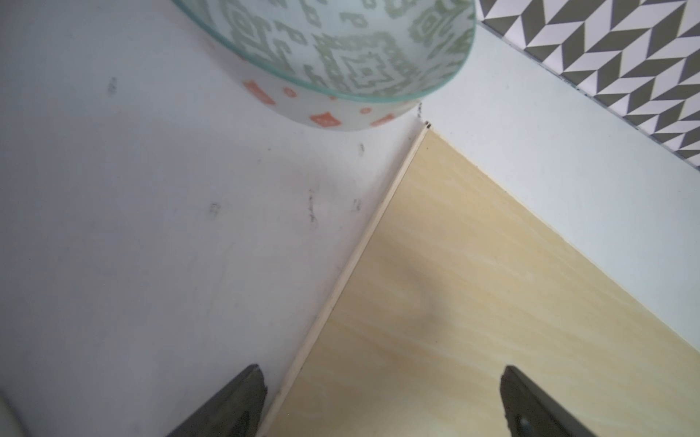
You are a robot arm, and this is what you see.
| farther target (the surface at [514, 333], the surface at [602, 200]) | the surface at [602, 200] |
| farther target (the surface at [196, 150], the surface at [77, 313]) | the surface at [196, 150] |
| farther target (the surface at [272, 375], the surface at [554, 33]) | the surface at [554, 33] |
| camera range to the surface at [336, 271] | 5in |
| est. distance the surface at [336, 271] to the surface at [77, 313] | 4in |
| measured distance the surface at [554, 33] to the surface at [514, 333] | 10in |
